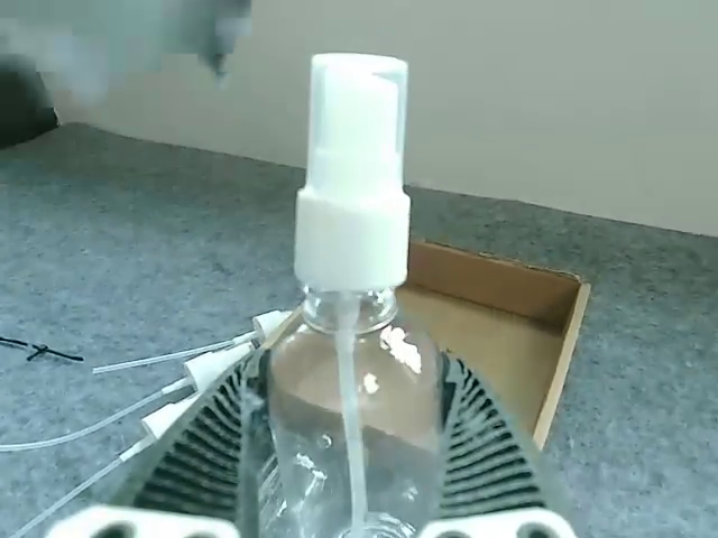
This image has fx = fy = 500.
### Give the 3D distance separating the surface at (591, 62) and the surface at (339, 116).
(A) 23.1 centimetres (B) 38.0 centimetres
B

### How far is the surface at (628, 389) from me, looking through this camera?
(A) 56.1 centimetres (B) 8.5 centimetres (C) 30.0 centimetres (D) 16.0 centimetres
C

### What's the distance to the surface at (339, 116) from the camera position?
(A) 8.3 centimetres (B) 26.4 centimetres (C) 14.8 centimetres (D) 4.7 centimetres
A

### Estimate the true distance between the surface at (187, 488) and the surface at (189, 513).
0.5 centimetres.

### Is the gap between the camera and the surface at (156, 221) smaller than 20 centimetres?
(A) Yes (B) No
B

